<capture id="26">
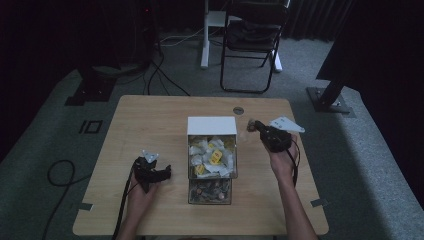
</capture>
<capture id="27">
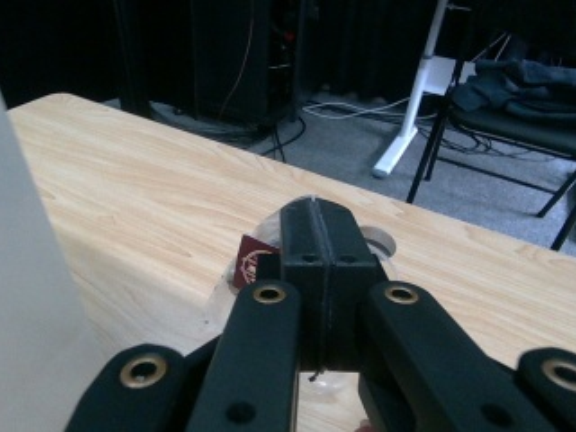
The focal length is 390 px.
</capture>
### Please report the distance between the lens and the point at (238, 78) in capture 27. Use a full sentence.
The depth of the point at (238, 78) in capture 27 is 156 cm.

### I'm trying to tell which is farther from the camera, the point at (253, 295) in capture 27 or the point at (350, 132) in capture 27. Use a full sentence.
Measured from the camera, the farther of the point at (253, 295) in capture 27 and the point at (350, 132) in capture 27 is the point at (350, 132) in capture 27.

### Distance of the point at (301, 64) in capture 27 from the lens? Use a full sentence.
From where the picture was taken, the point at (301, 64) in capture 27 is about 158 cm away.

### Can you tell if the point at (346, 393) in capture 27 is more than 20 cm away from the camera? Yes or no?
Yes

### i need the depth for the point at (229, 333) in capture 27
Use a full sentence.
The z-distance from the camera to the point at (229, 333) in capture 27 is 6 cm.

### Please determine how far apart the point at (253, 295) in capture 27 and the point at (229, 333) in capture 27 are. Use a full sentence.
In the real scene, the point at (253, 295) in capture 27 and the point at (229, 333) in capture 27 are separated by 1 cm, point to point.

